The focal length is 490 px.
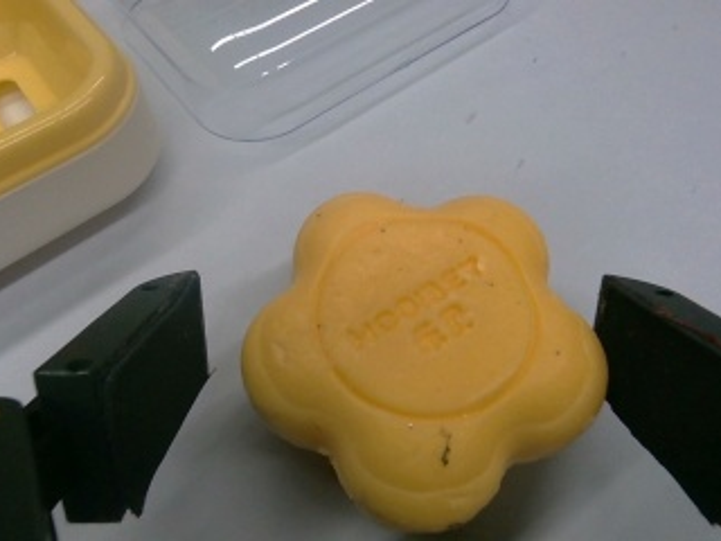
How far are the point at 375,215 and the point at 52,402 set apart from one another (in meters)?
0.060

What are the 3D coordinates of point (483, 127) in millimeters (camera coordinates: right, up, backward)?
(38, 44, -151)

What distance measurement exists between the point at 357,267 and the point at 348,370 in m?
0.019

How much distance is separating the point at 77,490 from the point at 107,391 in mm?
15

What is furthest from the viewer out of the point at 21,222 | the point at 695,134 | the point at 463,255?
the point at 695,134

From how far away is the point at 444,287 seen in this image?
0.280 feet

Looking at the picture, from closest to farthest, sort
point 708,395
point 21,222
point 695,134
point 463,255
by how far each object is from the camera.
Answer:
point 708,395, point 463,255, point 21,222, point 695,134

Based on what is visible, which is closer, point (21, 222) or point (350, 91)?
point (21, 222)

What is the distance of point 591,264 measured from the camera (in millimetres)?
128

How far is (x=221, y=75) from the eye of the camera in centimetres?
16.3

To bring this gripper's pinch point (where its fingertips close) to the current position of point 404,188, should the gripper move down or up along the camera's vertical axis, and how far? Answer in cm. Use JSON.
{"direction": "up", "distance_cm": 3.1}

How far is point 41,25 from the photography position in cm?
14.0

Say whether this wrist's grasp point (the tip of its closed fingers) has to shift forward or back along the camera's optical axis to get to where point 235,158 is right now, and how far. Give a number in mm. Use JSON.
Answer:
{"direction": "forward", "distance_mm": 32}

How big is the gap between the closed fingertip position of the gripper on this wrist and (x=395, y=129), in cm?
6.3

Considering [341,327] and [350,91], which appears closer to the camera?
[341,327]

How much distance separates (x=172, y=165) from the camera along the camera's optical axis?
0.473 feet

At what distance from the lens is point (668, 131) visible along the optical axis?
0.150 metres

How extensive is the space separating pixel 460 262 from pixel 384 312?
0.017m

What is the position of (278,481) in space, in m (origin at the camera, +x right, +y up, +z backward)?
(-0.017, -0.044, -0.103)

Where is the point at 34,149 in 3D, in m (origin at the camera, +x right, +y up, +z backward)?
(-0.070, 0.026, -0.103)

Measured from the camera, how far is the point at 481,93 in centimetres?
15.8

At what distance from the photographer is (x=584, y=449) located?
0.346ft

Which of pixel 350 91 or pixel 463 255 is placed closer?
pixel 463 255

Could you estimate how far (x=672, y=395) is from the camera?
0.241 ft

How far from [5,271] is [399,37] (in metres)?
0.143

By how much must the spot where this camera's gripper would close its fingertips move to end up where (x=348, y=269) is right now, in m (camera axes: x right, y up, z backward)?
(-0.009, 0.008, 0.027)

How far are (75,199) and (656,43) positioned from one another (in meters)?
0.189
